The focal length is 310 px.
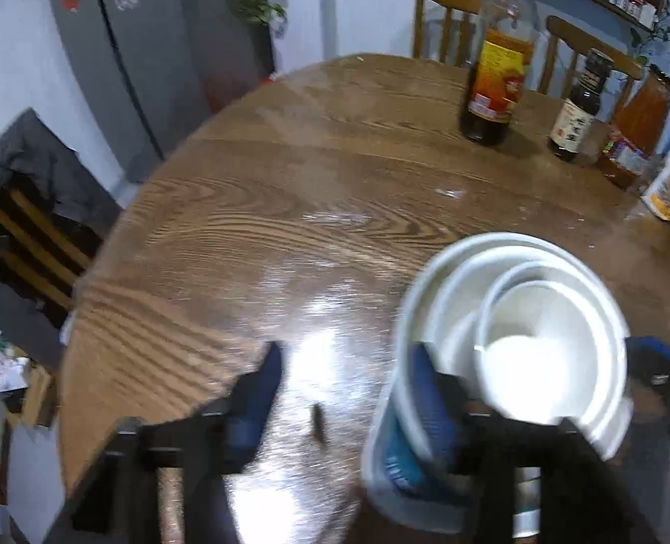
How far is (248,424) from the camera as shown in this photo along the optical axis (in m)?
0.076

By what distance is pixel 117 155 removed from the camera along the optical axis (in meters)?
1.295

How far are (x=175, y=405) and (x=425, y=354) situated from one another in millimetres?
172

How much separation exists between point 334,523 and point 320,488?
0.084ft

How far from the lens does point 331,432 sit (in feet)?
0.545

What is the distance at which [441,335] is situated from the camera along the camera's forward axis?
0.125 metres

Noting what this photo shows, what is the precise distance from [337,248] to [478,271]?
12.0cm

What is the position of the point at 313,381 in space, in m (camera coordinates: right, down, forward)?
(-0.014, 0.069, 0.184)

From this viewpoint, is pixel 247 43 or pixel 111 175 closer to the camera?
pixel 247 43

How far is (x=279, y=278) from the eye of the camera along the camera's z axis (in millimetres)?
222

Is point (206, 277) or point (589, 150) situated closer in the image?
point (206, 277)

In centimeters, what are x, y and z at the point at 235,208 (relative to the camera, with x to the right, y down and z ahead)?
(-9.1, -5.8, 26.2)

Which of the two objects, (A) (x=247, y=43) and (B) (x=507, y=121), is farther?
(A) (x=247, y=43)

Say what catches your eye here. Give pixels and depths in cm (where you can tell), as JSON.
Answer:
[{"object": "round wooden table", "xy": [302, 196], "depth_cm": 26.4}, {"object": "blue-glazed dish", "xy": [401, 464]}]

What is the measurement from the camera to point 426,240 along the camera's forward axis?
233 mm

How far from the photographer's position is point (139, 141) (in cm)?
115.0

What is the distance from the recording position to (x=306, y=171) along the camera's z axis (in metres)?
0.281

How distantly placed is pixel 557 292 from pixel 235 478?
216mm
